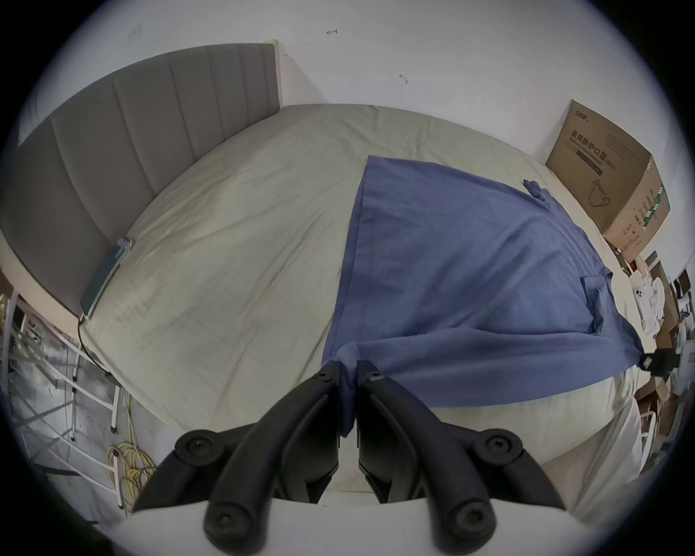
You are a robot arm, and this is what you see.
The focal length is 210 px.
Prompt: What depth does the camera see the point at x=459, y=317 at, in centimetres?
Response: 18.2 centimetres

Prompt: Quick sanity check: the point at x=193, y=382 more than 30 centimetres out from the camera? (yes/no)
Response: no

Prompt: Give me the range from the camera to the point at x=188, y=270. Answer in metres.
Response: 0.206 metres

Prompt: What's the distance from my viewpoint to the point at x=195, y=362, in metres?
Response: 0.149 metres

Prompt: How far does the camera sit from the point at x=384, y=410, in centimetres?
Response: 6.7 centimetres

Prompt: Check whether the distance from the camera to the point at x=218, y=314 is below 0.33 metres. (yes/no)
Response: yes

